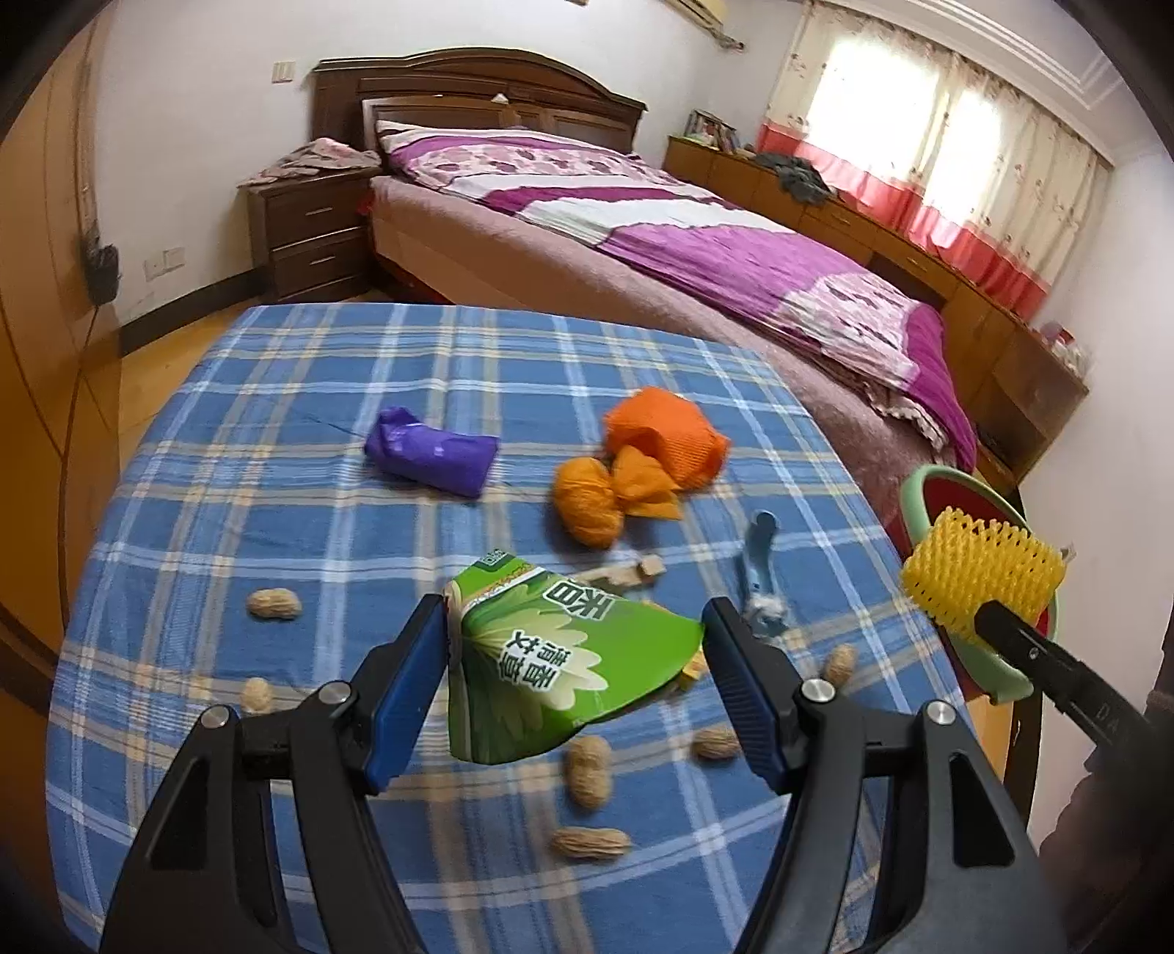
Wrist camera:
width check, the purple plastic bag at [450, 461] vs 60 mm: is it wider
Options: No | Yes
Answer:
No
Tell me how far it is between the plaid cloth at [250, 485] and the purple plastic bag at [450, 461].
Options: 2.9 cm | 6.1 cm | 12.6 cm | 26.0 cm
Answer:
12.6 cm
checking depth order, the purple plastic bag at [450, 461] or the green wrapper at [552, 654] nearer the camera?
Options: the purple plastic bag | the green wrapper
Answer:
the green wrapper
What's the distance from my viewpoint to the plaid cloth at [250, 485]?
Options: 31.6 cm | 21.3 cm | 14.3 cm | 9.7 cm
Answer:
21.3 cm
